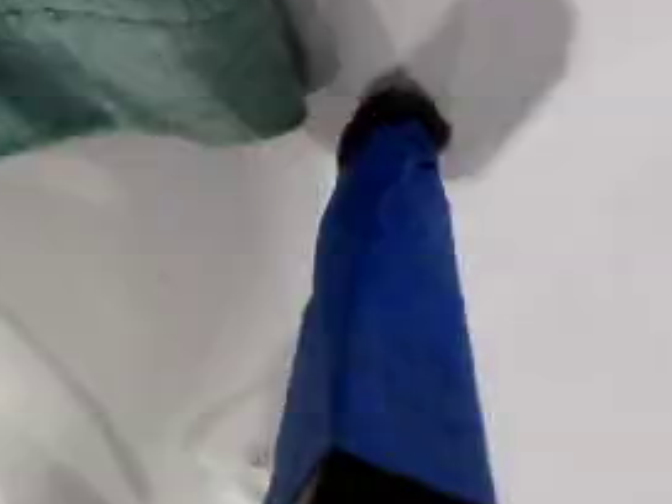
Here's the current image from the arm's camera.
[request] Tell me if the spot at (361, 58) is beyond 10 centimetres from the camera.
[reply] Yep
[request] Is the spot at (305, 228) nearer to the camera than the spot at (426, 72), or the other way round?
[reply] The spot at (426, 72)
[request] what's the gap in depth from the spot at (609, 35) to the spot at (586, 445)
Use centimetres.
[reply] ~6.6 centimetres
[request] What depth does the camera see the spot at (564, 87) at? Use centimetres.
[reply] ~16.6 centimetres
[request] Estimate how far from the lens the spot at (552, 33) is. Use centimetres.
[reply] ~15.9 centimetres
